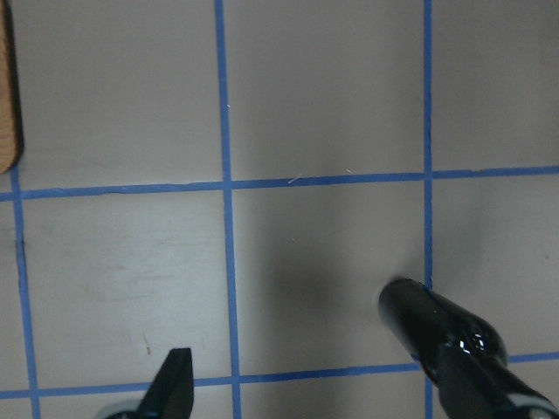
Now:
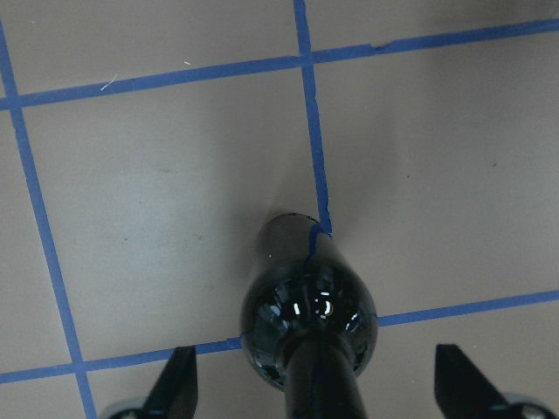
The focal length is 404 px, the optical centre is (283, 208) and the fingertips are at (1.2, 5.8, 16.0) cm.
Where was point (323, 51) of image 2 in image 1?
[439, 171]
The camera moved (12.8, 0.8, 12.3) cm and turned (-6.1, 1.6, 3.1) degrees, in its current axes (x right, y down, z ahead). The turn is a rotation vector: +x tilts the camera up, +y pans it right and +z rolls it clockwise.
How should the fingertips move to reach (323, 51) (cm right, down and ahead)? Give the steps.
Match in image 1: (439, 171)
Lens distortion: small
Without the rotation = (439, 171) rotated by (6.1, -1.6, -3.1) degrees = (425, 119)
Disparity in x = 425 - 323 = 102 px
Pixels from centre = 425 - 283 = 142 px
Depth = (focal length * move right - pixels from centre * move ahead) / disparity = (404 * 12.8 - 142 * 12.3) / 102 = (5171.2 - 1746.6) / 102 = 3424.6 / 102 = 33.6 cm
Right of the camera = (x - centre x) * depth / focal length = (323 - 283) * 33.6 / 404 = 3.3 cm
Down from the camera = (y - centre y) * depth / focal length = (51 - 208) * 33.6 / 404 = -13.1 cm
From the fingertips = (right, down, depth) - fingertips = (3.3, -13.1, 33.6) - (1.2, 5.8, 16.0) = (2.1, -18.9, 17.6) cm
Would the fingertips close on that exact spot? no
